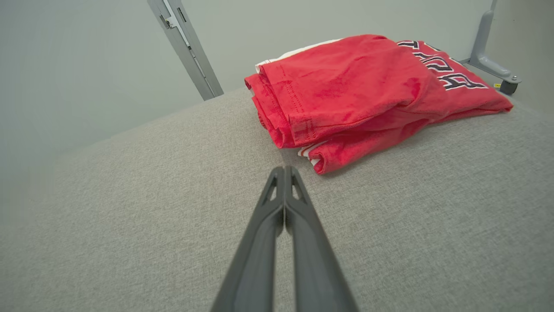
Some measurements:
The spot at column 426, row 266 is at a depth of 0.127 m.
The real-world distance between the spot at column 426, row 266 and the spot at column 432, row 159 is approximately 0.090 m.
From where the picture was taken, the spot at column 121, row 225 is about 0.207 m away.
